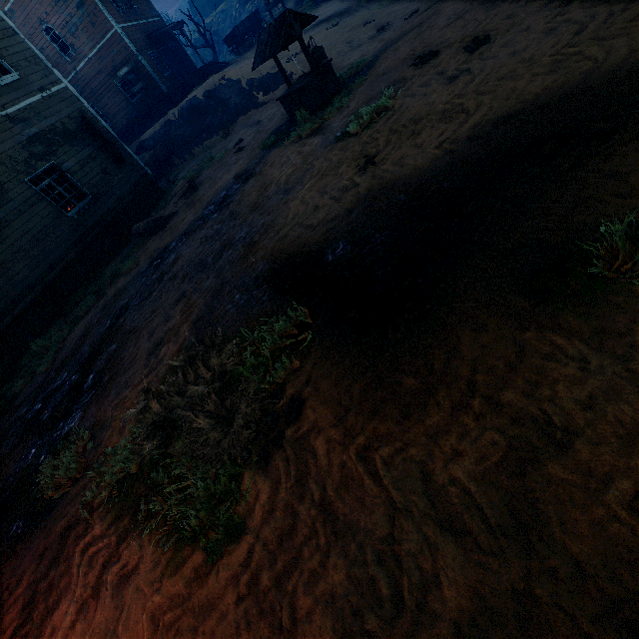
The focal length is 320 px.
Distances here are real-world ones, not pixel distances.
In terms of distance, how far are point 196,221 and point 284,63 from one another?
1267 cm

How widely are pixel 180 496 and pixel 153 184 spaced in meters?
16.1

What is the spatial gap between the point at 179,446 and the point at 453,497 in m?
2.45

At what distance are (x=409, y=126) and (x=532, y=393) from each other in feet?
16.4

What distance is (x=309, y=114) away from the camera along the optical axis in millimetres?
9992

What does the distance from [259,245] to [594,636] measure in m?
5.31

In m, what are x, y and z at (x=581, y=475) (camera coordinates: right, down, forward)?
(1.32, 0.78, 1.60)

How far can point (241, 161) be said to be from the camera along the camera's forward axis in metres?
11.2

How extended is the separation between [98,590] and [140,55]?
29225 mm

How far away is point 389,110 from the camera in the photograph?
20.7 feet

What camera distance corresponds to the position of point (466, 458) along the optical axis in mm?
1897

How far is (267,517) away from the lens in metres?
2.39

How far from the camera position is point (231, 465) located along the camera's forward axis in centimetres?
279

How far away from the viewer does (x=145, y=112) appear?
23.7m

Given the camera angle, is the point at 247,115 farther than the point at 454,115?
Yes

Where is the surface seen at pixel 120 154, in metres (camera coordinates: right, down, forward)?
(-8.34, -6.92, 13.38)

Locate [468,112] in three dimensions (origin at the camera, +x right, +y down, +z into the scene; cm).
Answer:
(215, -299, 461)

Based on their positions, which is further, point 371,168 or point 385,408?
point 371,168

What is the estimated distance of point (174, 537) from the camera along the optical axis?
8.85ft

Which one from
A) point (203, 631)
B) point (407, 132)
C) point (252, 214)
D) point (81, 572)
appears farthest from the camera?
point (252, 214)

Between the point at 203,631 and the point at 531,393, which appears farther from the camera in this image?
the point at 203,631

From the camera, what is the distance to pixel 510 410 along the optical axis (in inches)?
76.5

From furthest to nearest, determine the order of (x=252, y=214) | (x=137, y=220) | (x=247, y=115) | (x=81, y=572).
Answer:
(x=247, y=115)
(x=137, y=220)
(x=252, y=214)
(x=81, y=572)
